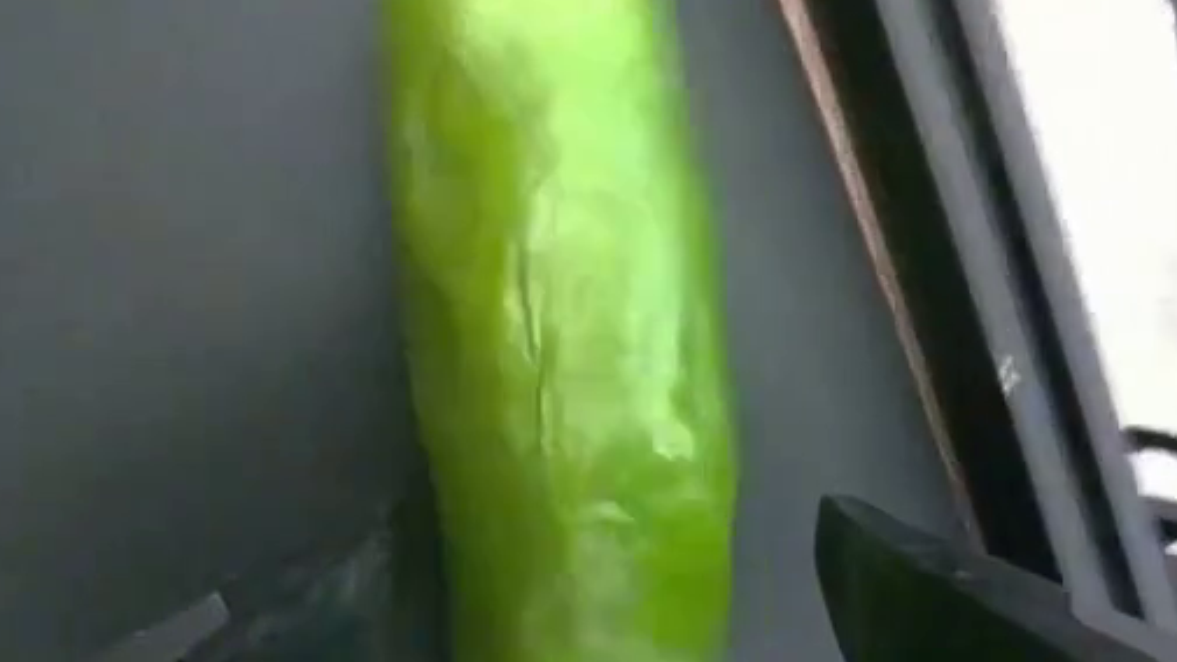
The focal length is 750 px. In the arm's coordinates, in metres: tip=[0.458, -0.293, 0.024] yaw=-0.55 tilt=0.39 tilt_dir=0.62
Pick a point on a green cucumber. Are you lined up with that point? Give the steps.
Green cucumber: pixel (565, 397)
Spot straight below the gripper: (620, 528)
Gap right in the image ~ -0.011 m
Gap up in the image ~ 0.019 m
Image right, in the arm's axes = (cos(yaw), sin(yaw)) = (cos(-0.55), sin(-0.55)) = (0.853, -0.523)
Image up, in the arm's axes = (-sin(yaw), cos(yaw)) = (0.523, 0.853)
Move = gap right * image right + gap up * image up = -0.011 * (0.853, -0.523) + 0.019 * (0.523, 0.853) = (0.001, 0.022) m
Goal = tip + move = (0.458, -0.293) + (0.001, 0.022) = (0.459, -0.271) m
Distance to move = sqrt(0.001**2 + 0.022**2) = 0.022 m
Lined up (within 0.02 m)? 0.022 >= 0.02, so no
